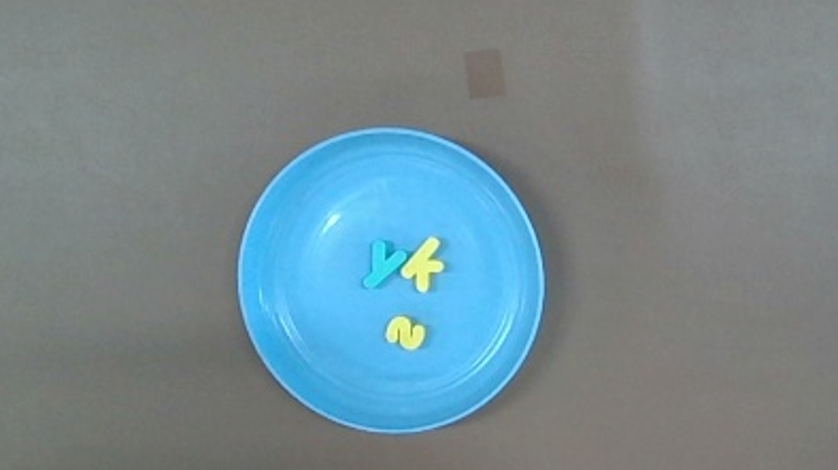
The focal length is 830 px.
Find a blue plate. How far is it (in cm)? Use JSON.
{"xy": [332, 305], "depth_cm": 55.1}
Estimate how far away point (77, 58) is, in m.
0.533
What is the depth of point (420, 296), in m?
0.550
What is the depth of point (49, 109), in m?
0.539
